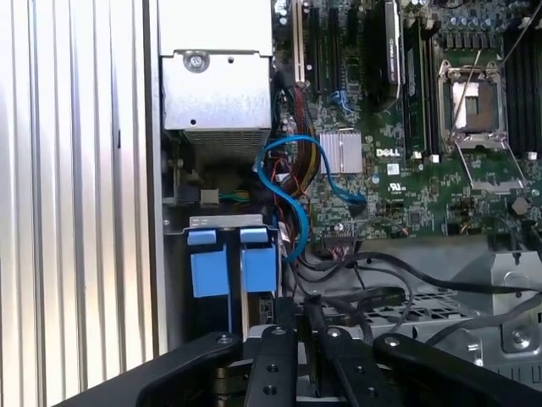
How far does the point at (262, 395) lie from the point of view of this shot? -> 0.076 m.
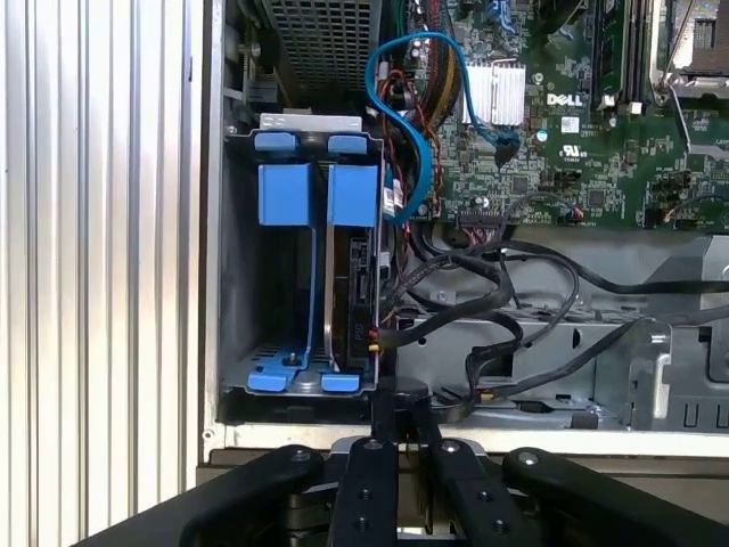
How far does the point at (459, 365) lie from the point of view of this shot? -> 0.258 m.
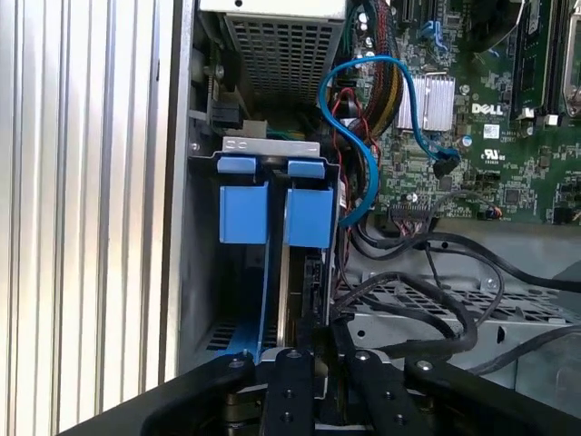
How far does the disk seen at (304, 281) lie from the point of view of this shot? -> 0.171 m.
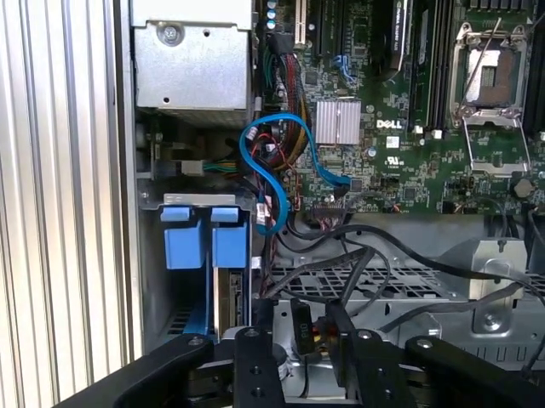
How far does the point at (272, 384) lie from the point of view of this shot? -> 0.086 m.
